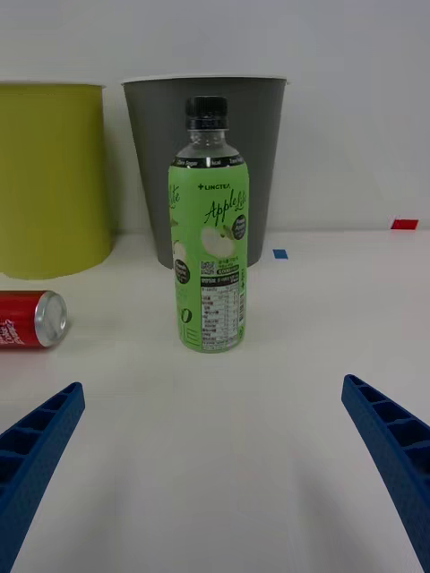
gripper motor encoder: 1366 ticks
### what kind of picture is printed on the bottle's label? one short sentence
it has pale apples printed on it.

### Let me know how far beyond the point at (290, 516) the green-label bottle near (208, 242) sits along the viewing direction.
0.076 m.

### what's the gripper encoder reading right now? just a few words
1366 ticks

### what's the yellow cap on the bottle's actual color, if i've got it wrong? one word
black

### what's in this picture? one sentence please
a bottle with a green label stands on a white surface in front of two bins, with a red can lying on its side to the left and blue gripper fingers at the lower edges.

